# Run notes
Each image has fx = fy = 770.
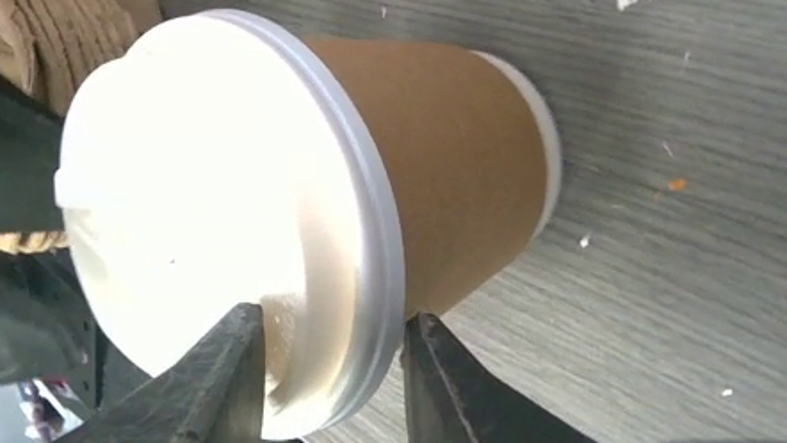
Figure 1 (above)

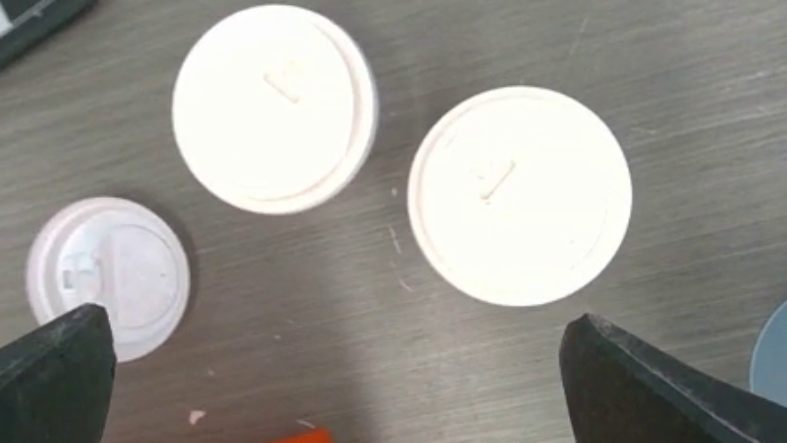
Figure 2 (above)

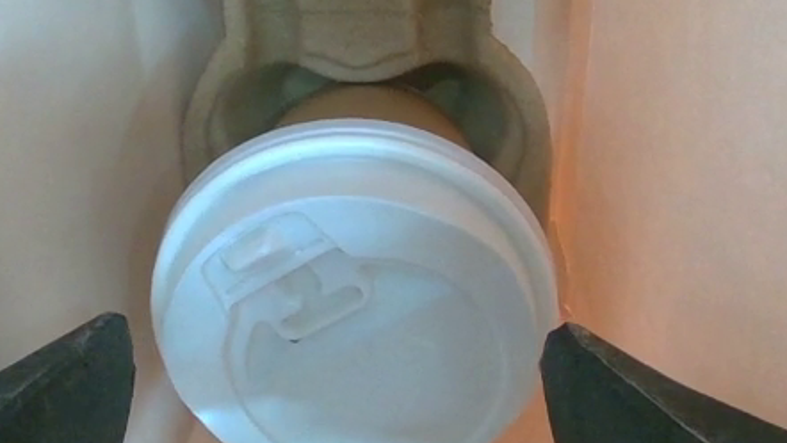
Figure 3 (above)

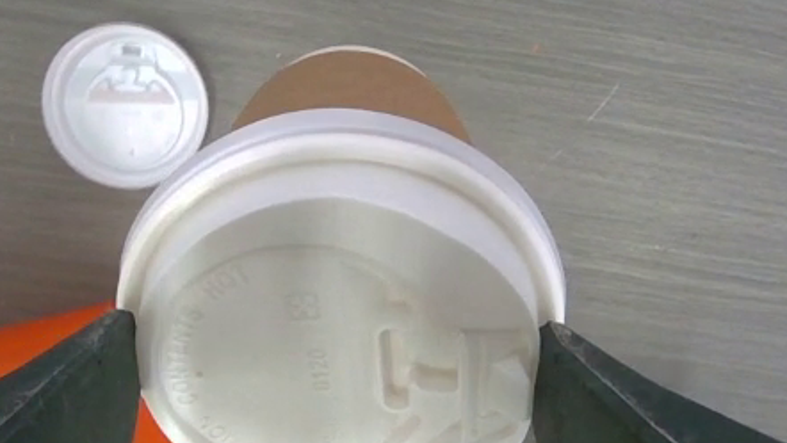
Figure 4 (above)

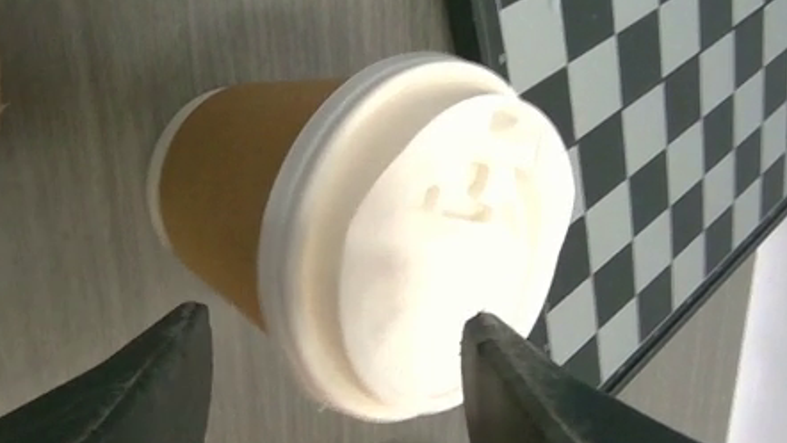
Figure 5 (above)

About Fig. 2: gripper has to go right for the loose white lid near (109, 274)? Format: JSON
{"result": false}
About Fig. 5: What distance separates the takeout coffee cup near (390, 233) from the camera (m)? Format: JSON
{"result_m": 0.164}
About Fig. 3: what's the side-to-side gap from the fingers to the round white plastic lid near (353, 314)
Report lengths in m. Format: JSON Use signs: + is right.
{"right_m": 0.004}
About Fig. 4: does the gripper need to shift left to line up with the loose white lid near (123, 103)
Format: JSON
{"result": true}
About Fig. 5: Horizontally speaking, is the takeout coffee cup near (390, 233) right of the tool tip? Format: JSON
{"result": true}
